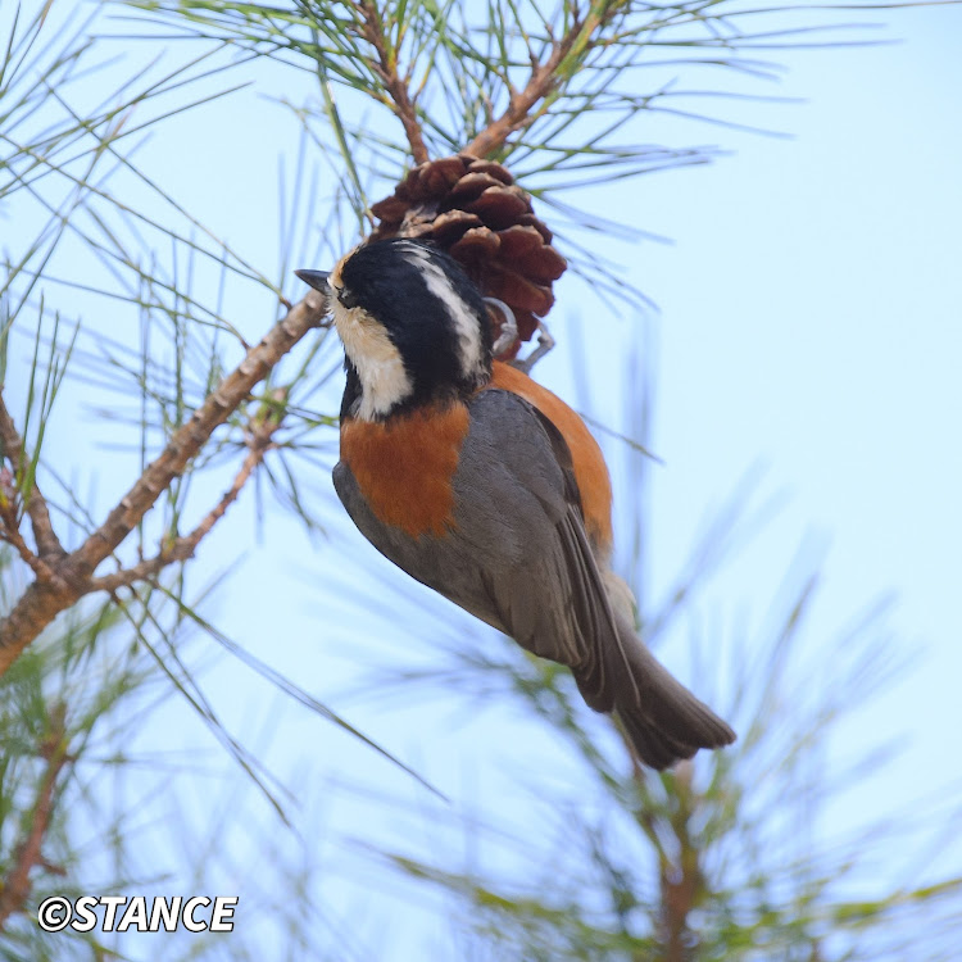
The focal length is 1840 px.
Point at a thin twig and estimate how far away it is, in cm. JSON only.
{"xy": [204, 526], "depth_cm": 36.0}
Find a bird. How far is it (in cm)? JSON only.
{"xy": [491, 488], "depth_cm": 38.8}
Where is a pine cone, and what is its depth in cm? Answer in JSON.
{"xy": [479, 234], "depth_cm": 36.8}
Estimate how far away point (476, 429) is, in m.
0.385
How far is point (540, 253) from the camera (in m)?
0.376
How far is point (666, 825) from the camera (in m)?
0.378
